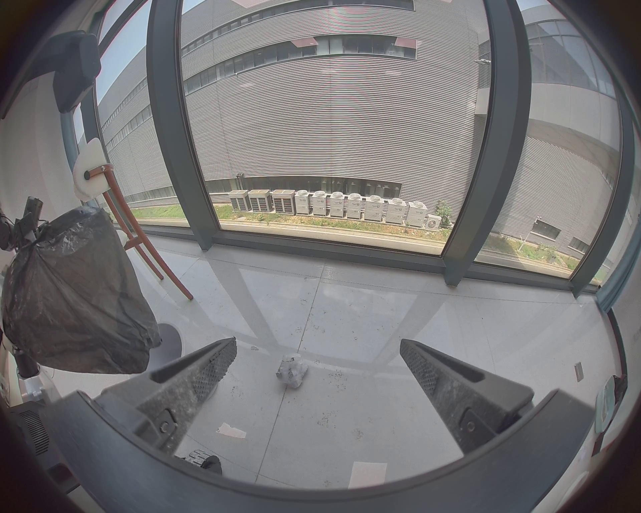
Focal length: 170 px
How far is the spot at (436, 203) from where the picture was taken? around 68.9 centimeters
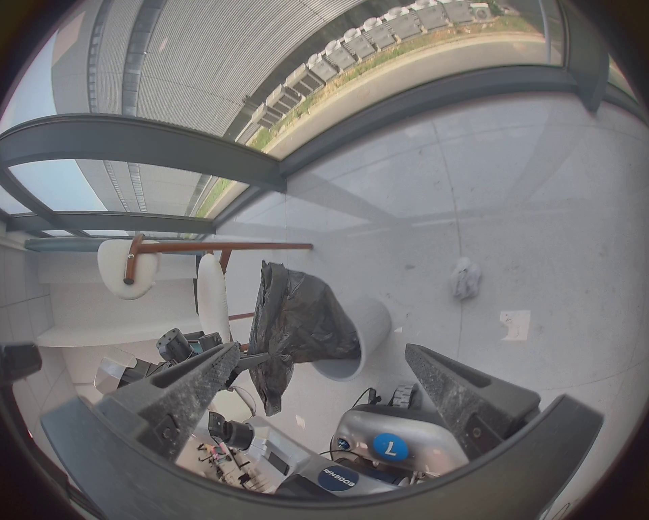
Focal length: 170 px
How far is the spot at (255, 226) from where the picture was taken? around 116.0 centimeters
